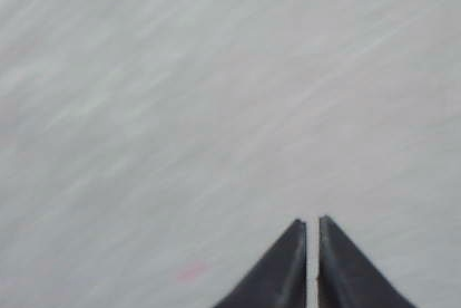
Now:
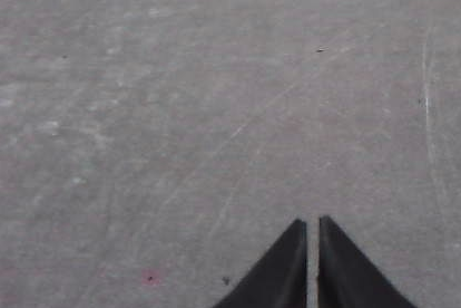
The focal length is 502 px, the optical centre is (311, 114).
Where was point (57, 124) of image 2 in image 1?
[93, 108]
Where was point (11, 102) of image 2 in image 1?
[48, 80]
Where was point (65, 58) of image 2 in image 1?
[98, 36]
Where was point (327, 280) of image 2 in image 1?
on the gripper
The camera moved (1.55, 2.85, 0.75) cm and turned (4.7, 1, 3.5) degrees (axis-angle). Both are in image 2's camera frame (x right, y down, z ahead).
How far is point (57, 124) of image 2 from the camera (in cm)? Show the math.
In image 1: (93, 108)
Lens distortion: small
Corrected for the turn = (93, 108) rotated by (-4.7, -1, -3.5) degrees = (83, 163)
Disparity in y = 163 - 124 = 39 px
Pixels from centre = 163 - 114 = 49 px
Depth = (focal length · move down - pixels from centre · move ahead) / disparity = (502 · 2.85 - 49 · 0.75) / 39 = (1430.7 - 36.75) / 39 = 1393.95 / 39 = 35.7 cm
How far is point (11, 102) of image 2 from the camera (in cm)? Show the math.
In image 1: (48, 80)
Lens distortion: small
Corrected for the turn = (48, 80) rotated by (-4.7, -1, -3.5) degrees = (37, 138)
Disparity in y = 138 - 102 = 36 px
Pixels from centre = 138 - 114 = 24 px
Depth = (focal length · move down - pixels from centre · move ahead) / disparity = (502 · 2.85 - 24 · 0.75) / 36 = (1430.7 - 18) / 36 = 1412.7 / 36 = 39.2 cm
